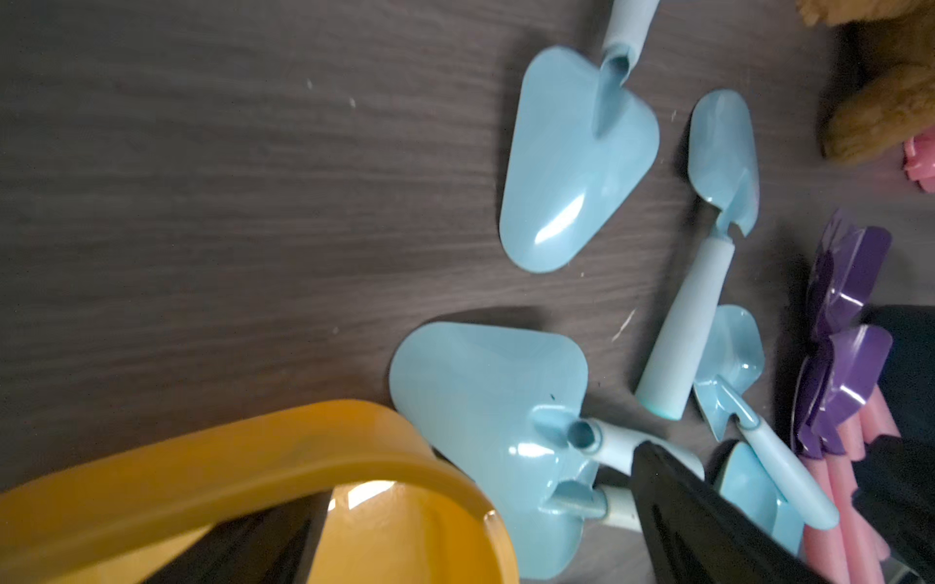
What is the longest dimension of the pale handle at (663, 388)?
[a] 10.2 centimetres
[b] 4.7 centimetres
a
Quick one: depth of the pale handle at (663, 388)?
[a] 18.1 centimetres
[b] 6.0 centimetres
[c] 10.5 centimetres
a
